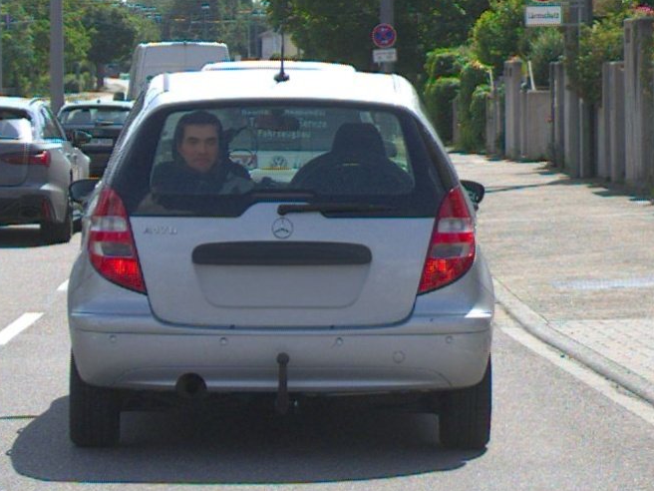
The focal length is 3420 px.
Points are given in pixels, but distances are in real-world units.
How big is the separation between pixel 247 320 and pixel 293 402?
0.37 m

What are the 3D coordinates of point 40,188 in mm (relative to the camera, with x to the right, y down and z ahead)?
(-2827, -559, 33699)

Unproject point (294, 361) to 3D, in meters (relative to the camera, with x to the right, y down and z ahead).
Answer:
(-0.12, 0.45, 13.24)

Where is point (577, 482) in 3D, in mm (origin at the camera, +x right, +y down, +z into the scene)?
(976, 914, 13314)

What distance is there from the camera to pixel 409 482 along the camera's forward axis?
13.3 m

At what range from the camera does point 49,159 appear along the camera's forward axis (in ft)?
111

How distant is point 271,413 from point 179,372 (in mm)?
388

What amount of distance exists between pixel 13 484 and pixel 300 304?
4.32ft

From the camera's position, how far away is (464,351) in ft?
43.5

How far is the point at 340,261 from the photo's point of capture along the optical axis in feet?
43.5

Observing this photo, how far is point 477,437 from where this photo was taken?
13669 mm

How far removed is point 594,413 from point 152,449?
2.78 meters

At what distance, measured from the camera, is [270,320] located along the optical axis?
523 inches

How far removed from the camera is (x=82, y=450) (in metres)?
14.3

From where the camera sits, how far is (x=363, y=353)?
43.5ft

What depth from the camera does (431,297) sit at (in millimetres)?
13340

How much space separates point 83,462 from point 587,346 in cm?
698
